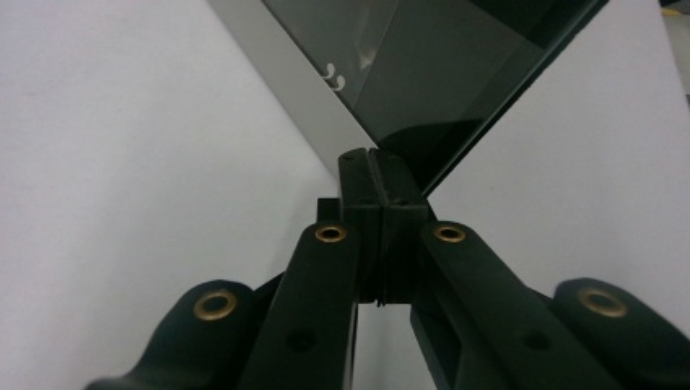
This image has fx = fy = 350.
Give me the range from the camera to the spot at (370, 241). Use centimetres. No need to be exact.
Estimated at 8 cm.
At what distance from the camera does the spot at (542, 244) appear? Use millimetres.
The camera is 126 mm from the spot at (542, 244).
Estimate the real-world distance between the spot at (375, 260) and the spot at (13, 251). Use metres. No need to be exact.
~0.12 m
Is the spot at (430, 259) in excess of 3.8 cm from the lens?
Yes
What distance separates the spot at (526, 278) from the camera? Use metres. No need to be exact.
About 0.12 m.
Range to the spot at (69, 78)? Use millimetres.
Approximately 140 mm.
